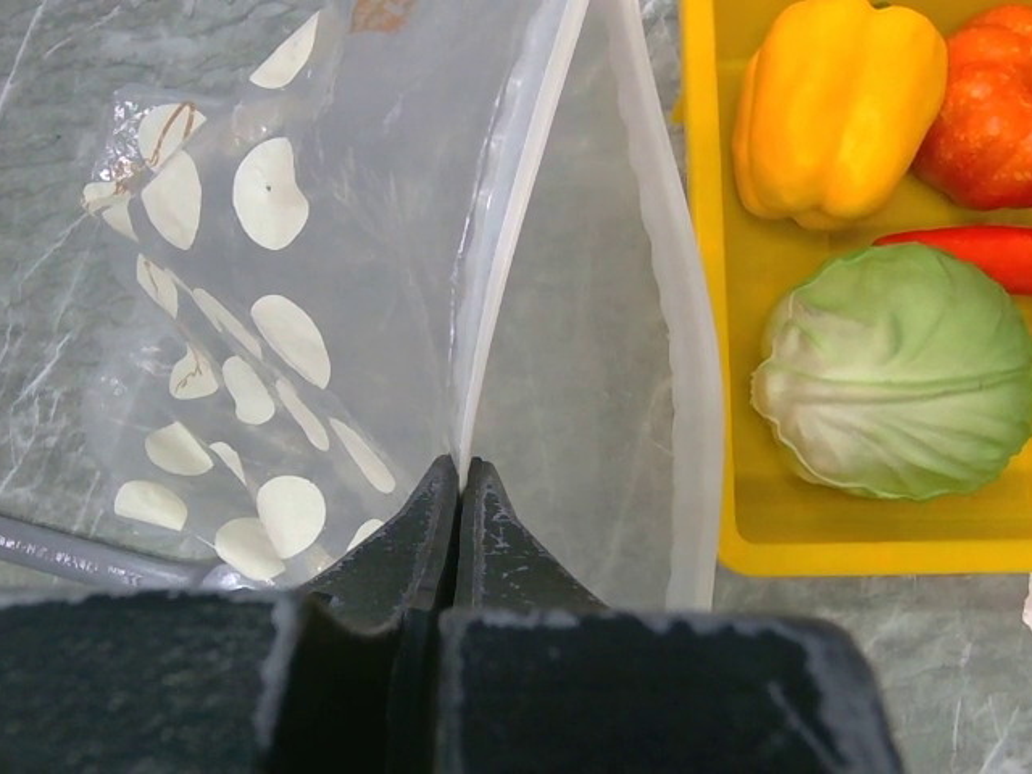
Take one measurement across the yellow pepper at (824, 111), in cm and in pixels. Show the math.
Actual span ≈ 7.1 cm
Opposite edges: (742, 95), (926, 132)
Apparent span = √((926 - 742)² + (132 - 95)²) = 188 px
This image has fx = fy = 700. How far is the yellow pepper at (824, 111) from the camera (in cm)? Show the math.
Depth = focal length × actual span / apparent span = 700 × 7.1 / 188 = 26.4 cm
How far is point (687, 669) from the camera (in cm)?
3.2
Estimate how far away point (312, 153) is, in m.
0.332
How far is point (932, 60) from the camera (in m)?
0.262
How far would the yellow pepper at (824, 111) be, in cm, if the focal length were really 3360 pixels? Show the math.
Depth = focal length × actual span / apparent span = 3360 × 7.1 / 188 = 126.9 cm
